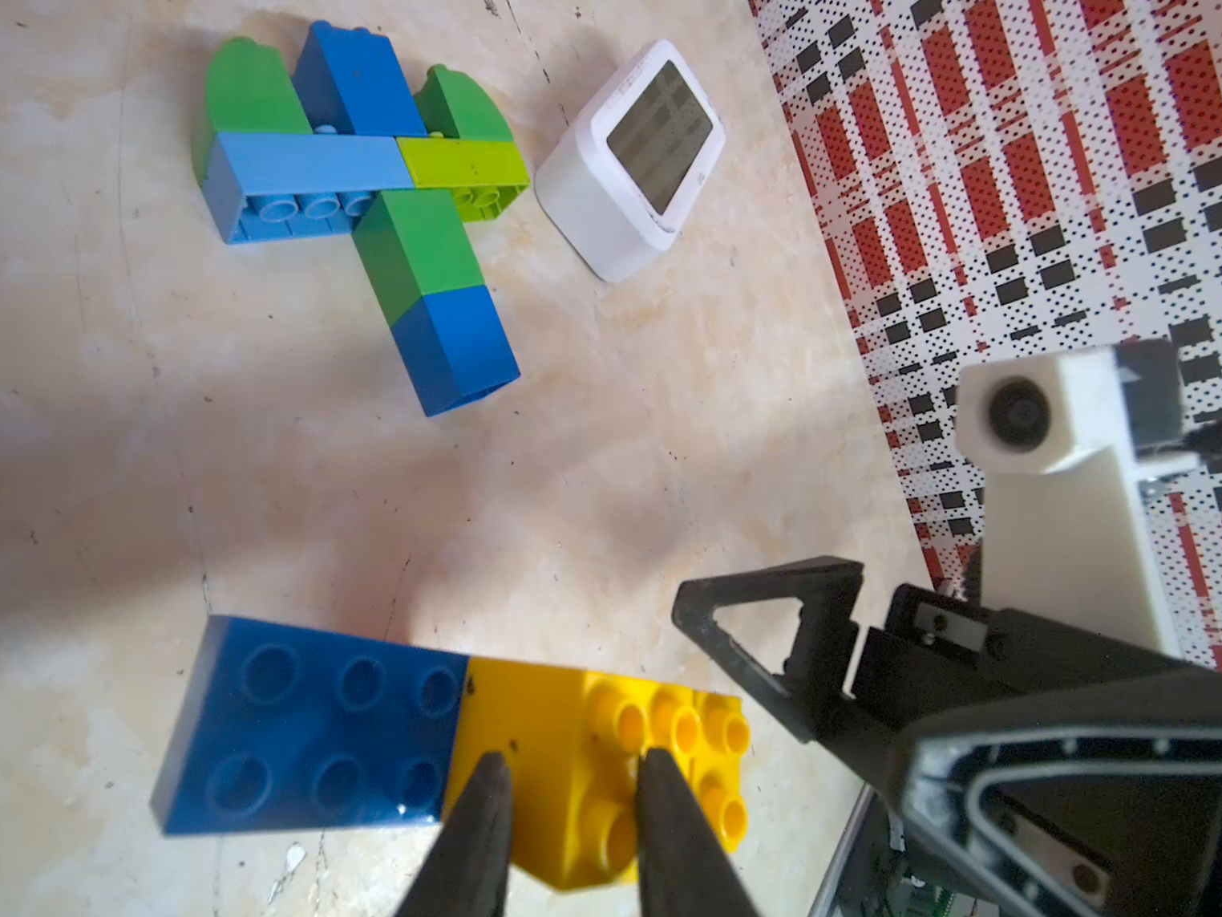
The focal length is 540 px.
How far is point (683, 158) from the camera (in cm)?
31.6
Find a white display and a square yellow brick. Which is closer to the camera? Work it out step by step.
White display: at (629, 165), depth: about 28.0 cm
Square yellow brick: at (570, 724), depth: about 9.3 cm
Depths: 9.3 < 28.0
Closer: square yellow brick
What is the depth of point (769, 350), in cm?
44.4
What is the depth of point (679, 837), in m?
0.073
